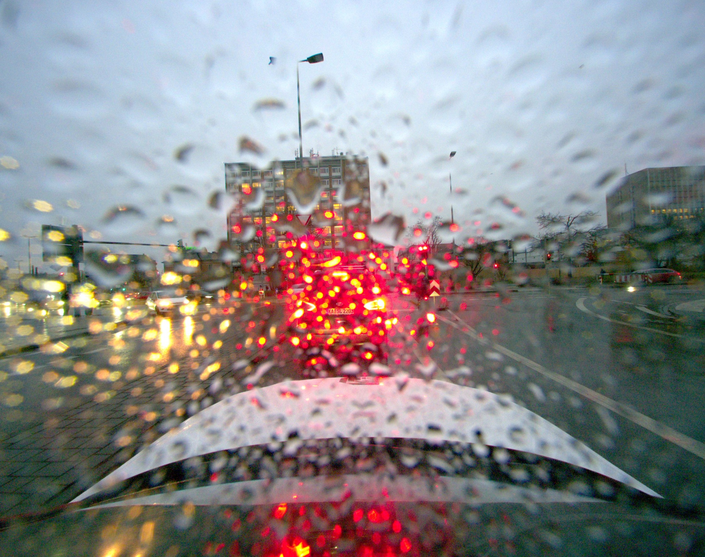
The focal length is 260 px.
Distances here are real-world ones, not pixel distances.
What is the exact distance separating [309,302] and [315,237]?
8332 mm

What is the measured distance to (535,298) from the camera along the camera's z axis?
14.5 metres

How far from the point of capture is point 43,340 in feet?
27.5

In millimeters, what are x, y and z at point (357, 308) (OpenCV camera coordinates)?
(9, 564, 4833)

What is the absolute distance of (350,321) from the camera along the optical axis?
4779 millimetres

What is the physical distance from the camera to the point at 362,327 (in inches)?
188

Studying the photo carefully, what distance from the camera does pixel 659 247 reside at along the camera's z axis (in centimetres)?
4649

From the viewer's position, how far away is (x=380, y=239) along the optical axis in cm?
1601

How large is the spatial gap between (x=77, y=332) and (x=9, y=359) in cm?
375

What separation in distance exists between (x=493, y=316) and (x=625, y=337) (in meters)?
3.74

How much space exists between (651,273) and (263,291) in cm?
3526

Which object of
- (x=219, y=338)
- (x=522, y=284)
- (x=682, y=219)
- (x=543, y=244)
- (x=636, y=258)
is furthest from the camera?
(x=636, y=258)

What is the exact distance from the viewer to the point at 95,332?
10.1 meters

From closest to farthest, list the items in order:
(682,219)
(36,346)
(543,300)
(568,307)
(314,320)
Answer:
1. (314,320)
2. (36,346)
3. (568,307)
4. (543,300)
5. (682,219)

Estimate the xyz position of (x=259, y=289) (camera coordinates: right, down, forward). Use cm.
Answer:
(-1065, 137, 2880)

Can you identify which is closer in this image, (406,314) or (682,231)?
(406,314)

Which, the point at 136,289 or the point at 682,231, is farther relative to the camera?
the point at 136,289

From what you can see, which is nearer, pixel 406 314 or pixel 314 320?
pixel 314 320

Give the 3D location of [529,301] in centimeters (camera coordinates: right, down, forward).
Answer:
(894, 125, 1369)

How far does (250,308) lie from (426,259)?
22060mm

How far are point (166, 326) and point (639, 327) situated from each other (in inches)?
820

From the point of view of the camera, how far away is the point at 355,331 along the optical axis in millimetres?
4792

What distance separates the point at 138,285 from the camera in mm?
60168
